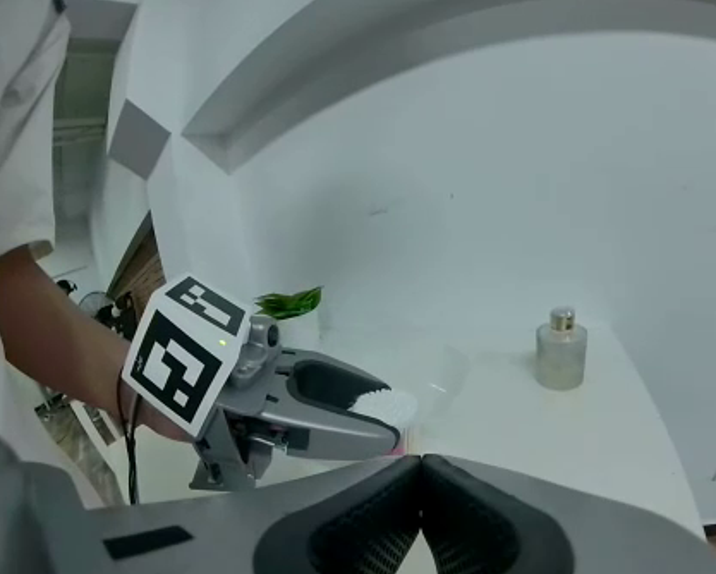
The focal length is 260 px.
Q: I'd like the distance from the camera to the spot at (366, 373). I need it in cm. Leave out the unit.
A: 24.2
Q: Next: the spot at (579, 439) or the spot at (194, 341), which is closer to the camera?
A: spot at (194, 341)
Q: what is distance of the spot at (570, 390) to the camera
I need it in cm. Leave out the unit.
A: 24.1
